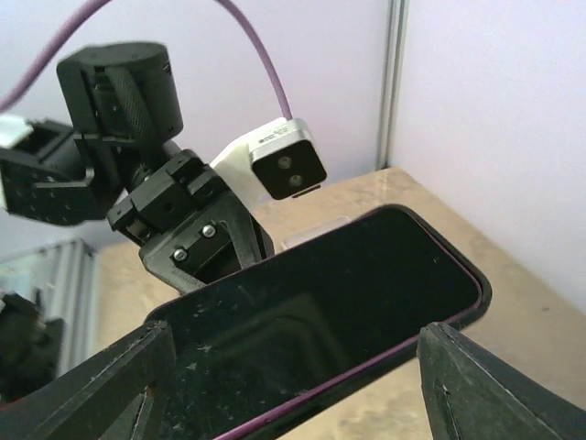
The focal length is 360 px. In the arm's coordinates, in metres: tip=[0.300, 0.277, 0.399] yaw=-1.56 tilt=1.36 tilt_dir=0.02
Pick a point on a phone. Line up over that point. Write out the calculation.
Phone: pixel (279, 339)
Where the gripper would land: (300, 427)
Offset right in the image ≈ -0.008 m
Offset up in the image ≈ 0.032 m
Image right, in the arm's axes = (cos(yaw), sin(yaw)) = (cos(-1.56), sin(-1.56)) = (0.011, -1.000)
Image up, in the arm's axes = (-sin(yaw), cos(yaw)) = (1.000, 0.011)
Move = offset right × image right + offset up × image up = -0.008 × (0.011, -1.000) + 0.032 × (1.000, 0.011) = (0.032, 0.008) m
Goal = tip + move = (0.300, 0.277) + (0.032, 0.008) = (0.332, 0.285) m
Distance to move = √(0.032² + 0.008²) = 0.033 m
Lined up already (within 0.02 m)? 0.033 ≥ 0.02, so no
